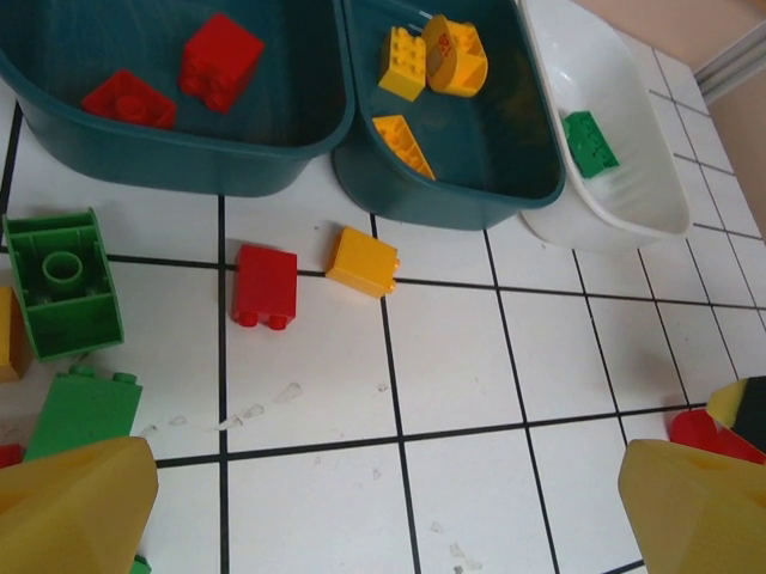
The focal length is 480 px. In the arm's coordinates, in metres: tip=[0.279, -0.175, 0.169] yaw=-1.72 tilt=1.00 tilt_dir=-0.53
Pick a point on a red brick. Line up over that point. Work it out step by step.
Red brick: at (265, 285)
Going straight down, the gripper lands at: (217, 488)
Error right in the picture: about 0.007 m
Error up in the picture: about 0.100 m
Picture right, in the arm's axes = (cos(yaw), sin(yaw)) = (cos(-1.72), sin(-1.72)) = (-0.149, -0.989)
Picture up, in the arm's axes = (-sin(yaw), cos(yaw)) = (0.989, -0.149)
Move = error right * picture right + error up * picture up = 0.007 * (-0.149, -0.989) + 0.100 * (0.989, -0.149) = (0.098, -0.022) m
Goal = tip + move = (0.279, -0.175) + (0.098, -0.022) = (0.377, -0.197) m
Length of the move = sqrt(0.098^2 + (-0.022)^2) = 0.100 m
Lined up before moving (within 0.02 m)? 0.100 >= 0.02, so no
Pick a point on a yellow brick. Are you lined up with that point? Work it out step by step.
Yellow brick: at (363, 261)
Going straight down, the gripper lands at: (217, 488)
Error right in the picture: about 0.065 m
Error up in the picture: about 0.128 m
Picture right, in the arm's axes = (cos(yaw), sin(yaw)) = (cos(-1.72), sin(-1.72)) = (-0.149, -0.989)
Picture up, in the arm's axes = (-sin(yaw), cos(yaw)) = (0.989, -0.149)
Move = error right * picture right + error up * picture up = 0.065 * (-0.149, -0.989) + 0.128 * (0.989, -0.149) = (0.117, -0.083) m
Goal = tip + move = (0.279, -0.175) + (0.117, -0.083) = (0.396, -0.258) m
Length of the move = sqrt(0.117^2 + (-0.083)^2) = 0.143 m
Lined up (within 0.02 m)? 0.143 >= 0.02, so no
